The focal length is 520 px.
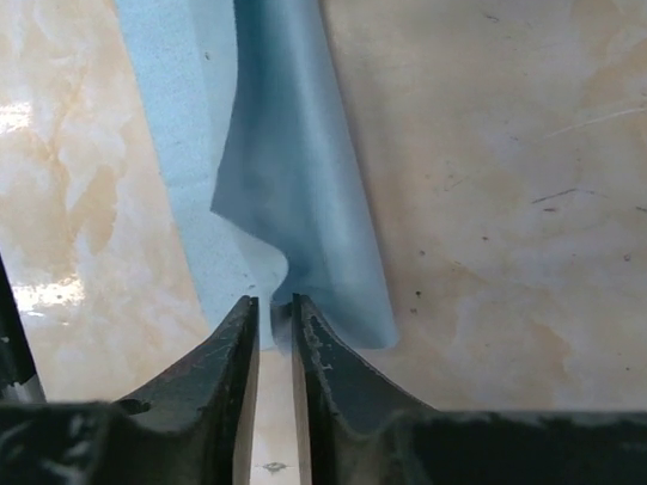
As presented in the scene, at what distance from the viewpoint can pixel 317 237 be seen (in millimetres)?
150

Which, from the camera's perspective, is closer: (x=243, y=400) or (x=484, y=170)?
(x=243, y=400)

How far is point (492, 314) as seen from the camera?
156 millimetres

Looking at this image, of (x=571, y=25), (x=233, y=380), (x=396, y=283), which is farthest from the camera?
(x=396, y=283)

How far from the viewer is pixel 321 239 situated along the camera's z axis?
150mm

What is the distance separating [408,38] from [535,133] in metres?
0.04

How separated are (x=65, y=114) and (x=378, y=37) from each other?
10.0 cm

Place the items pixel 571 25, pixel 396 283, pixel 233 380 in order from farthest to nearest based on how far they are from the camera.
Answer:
1. pixel 396 283
2. pixel 571 25
3. pixel 233 380

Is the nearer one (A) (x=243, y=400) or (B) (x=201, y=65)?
(A) (x=243, y=400)

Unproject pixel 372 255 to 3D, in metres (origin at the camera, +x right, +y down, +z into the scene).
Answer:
(0.014, 0.004, 0.151)

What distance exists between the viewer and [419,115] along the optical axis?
0.14 metres

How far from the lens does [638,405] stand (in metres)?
0.16

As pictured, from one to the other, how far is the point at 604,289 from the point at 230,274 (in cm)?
10.9

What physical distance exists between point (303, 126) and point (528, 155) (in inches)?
2.42

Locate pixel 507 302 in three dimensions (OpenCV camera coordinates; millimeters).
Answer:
(53, 17, 154)

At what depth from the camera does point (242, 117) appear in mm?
145

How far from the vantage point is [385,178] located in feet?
0.49

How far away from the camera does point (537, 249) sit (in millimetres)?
149

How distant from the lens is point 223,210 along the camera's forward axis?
151mm

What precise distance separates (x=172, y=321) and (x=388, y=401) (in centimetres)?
11.3

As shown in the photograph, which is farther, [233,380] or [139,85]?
[139,85]

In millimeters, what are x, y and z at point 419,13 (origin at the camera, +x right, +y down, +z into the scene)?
(25, -61, 138)

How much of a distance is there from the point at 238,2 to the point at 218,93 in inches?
0.99
